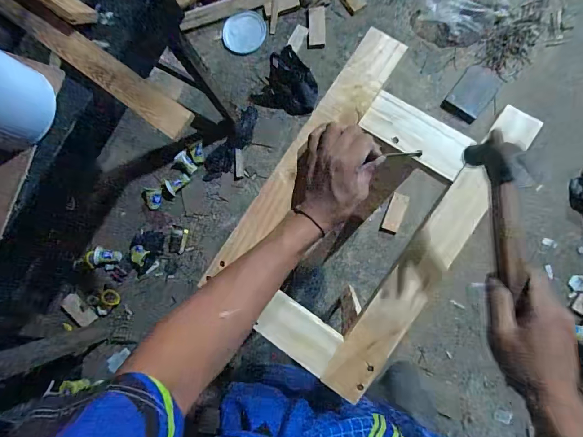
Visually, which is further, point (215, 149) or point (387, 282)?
point (215, 149)

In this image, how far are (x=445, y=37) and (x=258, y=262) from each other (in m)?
1.441

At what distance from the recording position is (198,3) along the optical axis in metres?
1.483

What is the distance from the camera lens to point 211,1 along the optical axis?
1.485 m

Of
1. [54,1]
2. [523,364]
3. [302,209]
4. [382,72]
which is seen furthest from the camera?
[54,1]

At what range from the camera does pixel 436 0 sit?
139.1 centimetres

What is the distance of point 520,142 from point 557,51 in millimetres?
1333

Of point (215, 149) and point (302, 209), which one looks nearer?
point (302, 209)

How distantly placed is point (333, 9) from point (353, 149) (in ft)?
4.332

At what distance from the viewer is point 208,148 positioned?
1.493 m

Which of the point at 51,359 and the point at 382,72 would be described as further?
the point at 51,359

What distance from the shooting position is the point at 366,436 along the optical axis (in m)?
0.435

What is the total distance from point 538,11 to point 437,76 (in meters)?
0.440

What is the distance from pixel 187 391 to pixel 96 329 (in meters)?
1.410

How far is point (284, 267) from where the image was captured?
411 mm

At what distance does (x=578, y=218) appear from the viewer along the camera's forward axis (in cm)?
131.1

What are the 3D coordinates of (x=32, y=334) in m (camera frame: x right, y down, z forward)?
(-0.984, 0.440, 1.360)

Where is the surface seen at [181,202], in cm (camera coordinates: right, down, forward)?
(-46.8, -7.0, 152.8)

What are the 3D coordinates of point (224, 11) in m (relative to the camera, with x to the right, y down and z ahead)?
(-0.281, -0.868, 1.502)

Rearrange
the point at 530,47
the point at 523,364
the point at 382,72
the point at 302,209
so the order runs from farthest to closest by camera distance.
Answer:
the point at 530,47, the point at 382,72, the point at 302,209, the point at 523,364

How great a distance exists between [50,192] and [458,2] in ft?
5.787

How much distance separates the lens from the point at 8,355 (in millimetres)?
1170

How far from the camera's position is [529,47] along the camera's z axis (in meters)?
1.402
